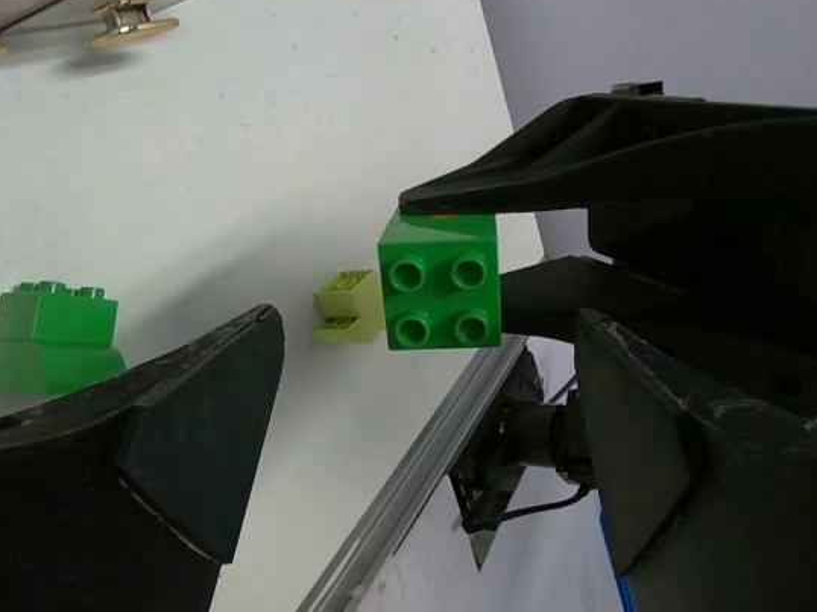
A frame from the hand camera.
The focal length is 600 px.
If a cloth were dragged sideways across the view toward the right, which would be the final one it met, the green brick seen at (49,312) or the bright green lego seen at (439,261)?
The bright green lego

If the bright green lego seen at (439,261) is tapped gently on its left side as the camera sees it, so it shifts a bit, are the green brick seen at (49,312) and the bright green lego seen at (439,261) further apart or closer together afterwards?
Further apart

